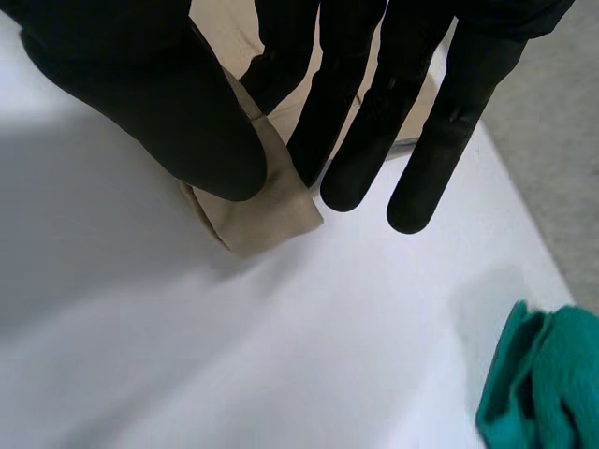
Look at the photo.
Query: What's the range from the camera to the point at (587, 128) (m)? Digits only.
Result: 0.515
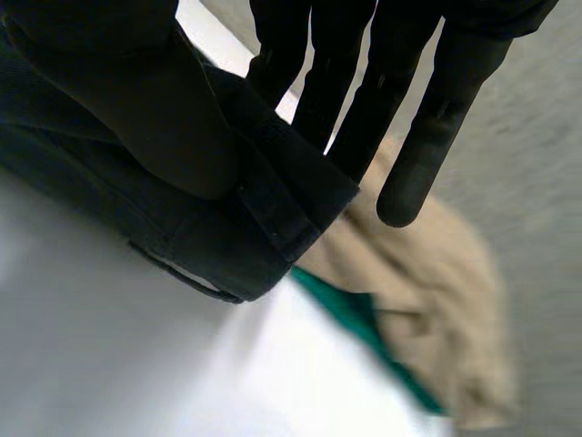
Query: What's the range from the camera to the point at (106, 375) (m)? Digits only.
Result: 0.150
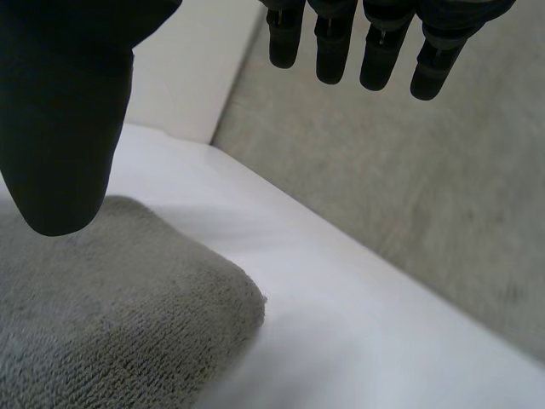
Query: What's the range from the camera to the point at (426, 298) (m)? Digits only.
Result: 0.557
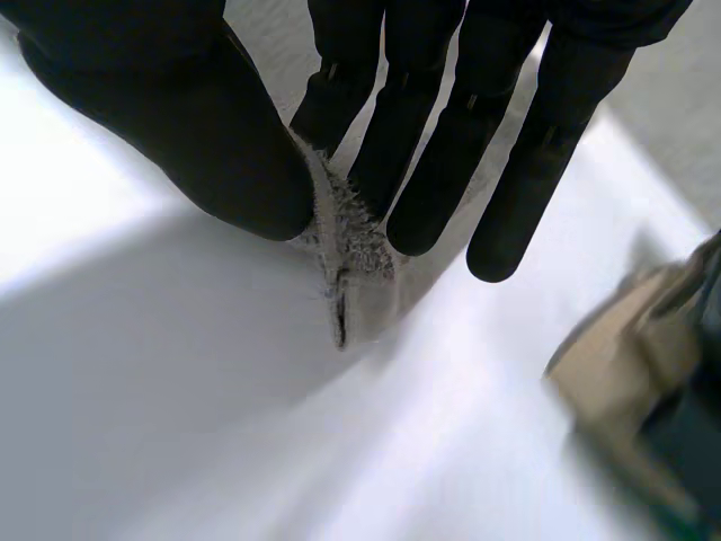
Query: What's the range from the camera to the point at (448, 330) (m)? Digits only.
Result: 0.213
